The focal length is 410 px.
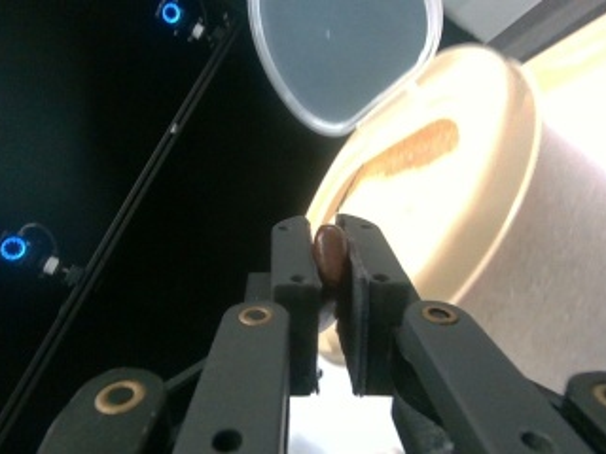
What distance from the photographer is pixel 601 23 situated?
15.78 inches

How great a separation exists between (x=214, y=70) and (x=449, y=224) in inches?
53.53

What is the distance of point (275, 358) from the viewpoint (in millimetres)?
61

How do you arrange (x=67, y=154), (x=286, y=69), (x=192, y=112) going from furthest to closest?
1. (x=192, y=112)
2. (x=67, y=154)
3. (x=286, y=69)

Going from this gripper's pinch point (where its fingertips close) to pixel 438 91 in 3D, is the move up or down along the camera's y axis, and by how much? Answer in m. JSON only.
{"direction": "up", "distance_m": 0.082}

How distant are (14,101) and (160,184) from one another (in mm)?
442

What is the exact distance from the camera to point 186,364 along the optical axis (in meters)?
1.198

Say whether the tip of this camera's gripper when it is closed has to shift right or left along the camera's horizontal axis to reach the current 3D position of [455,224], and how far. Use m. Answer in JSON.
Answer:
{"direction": "right", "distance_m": 0.057}

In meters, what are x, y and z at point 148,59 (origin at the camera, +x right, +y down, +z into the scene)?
(-0.492, -0.535, 1.286)

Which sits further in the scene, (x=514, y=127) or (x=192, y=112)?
(x=192, y=112)

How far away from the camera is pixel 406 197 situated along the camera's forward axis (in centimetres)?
27.4

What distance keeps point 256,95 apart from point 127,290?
776 millimetres

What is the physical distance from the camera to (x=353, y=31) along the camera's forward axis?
0.257 metres

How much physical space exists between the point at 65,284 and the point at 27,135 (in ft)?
1.392

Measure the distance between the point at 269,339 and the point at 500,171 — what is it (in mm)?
138

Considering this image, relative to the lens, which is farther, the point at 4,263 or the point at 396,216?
the point at 4,263

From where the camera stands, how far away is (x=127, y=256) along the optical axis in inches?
45.80

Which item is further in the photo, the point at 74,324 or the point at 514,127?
the point at 74,324

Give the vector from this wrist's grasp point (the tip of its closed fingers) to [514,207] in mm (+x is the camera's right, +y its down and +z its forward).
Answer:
(80, -14, 54)

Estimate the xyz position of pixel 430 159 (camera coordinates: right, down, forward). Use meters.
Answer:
(0.083, -0.044, 0.272)

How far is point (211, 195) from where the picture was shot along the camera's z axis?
130.5cm

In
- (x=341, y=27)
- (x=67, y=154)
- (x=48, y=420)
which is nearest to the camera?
(x=341, y=27)

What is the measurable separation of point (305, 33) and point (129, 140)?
107.1 centimetres

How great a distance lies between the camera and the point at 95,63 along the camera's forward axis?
3.948ft

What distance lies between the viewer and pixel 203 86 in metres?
1.343

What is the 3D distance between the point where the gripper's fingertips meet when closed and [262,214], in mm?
1273

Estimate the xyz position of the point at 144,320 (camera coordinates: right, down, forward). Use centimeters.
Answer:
(-45.5, 26.9, 116.2)
